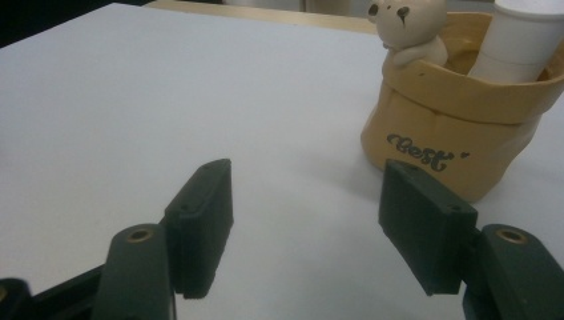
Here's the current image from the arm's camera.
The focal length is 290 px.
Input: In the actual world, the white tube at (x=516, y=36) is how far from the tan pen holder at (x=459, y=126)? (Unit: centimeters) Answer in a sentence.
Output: Taking depth into account, the white tube at (x=516, y=36) and the tan pen holder at (x=459, y=126) are 3.8 centimeters apart.
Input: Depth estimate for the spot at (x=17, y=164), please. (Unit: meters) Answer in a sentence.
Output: Along the camera's viewing axis, the spot at (x=17, y=164) is 0.231 meters out.
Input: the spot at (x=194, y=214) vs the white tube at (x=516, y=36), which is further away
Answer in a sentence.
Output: Out of the spot at (x=194, y=214) and the white tube at (x=516, y=36), the one further from the camera is the white tube at (x=516, y=36).
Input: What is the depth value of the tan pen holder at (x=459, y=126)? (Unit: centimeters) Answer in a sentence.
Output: From the viewpoint of this photo, the tan pen holder at (x=459, y=126) is 12.8 centimeters away.
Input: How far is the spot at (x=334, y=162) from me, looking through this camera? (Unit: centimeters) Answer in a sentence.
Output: In this image, the depth of the spot at (x=334, y=162) is roughly 19.8 centimeters.
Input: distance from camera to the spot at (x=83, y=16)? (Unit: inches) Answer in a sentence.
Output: The distance between the lens and the spot at (x=83, y=16) is 19.4 inches.
